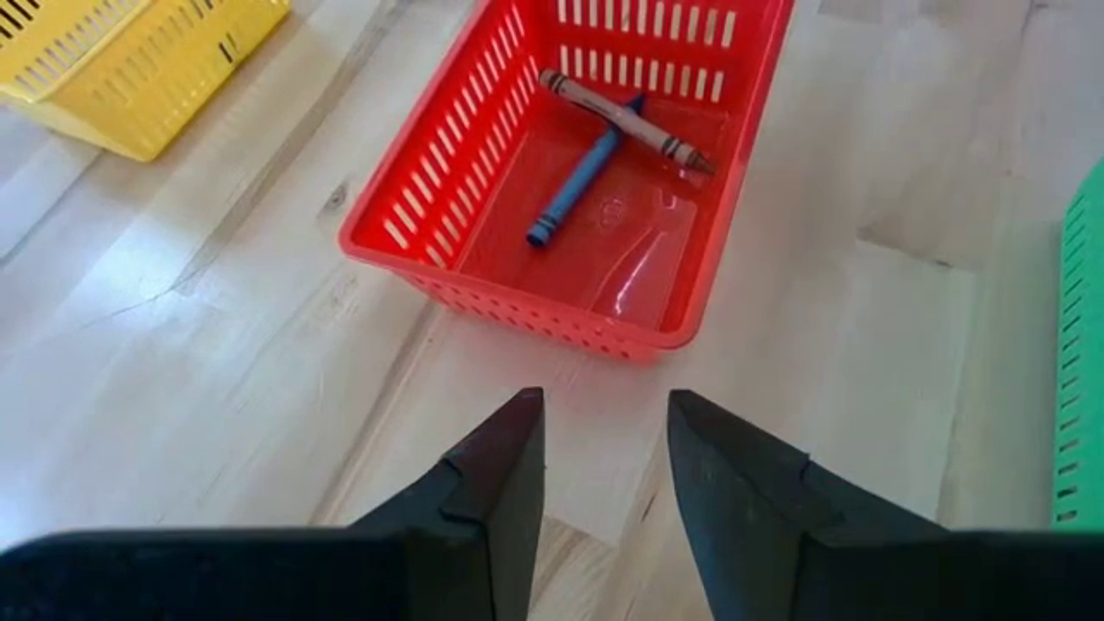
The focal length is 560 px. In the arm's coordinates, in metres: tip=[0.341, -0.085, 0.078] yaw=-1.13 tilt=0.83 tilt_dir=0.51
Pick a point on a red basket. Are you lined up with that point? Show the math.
Red basket: at (570, 164)
Where the gripper would land if lowered vertically: (607, 491)
Gap right in the image ~ -0.011 m
Gap up in the image ~ 0.137 m
Image right, in the arm's axes = (cos(yaw), sin(yaw)) = (cos(-1.13), sin(-1.13)) = (0.427, -0.904)
Image up, in the arm's axes = (-sin(yaw), cos(yaw)) = (0.904, 0.427)
Move = gap right * image right + gap up * image up = -0.011 * (0.427, -0.904) + 0.137 * (0.904, 0.427) = (0.119, 0.068) m
Goal = tip + move = (0.341, -0.085) + (0.119, 0.068) = (0.460, -0.017) m
Length of the move = sqrt(0.119**2 + 0.068**2) = 0.137 m
Lined up (within 0.02 m)? 0.137 >= 0.02, so no
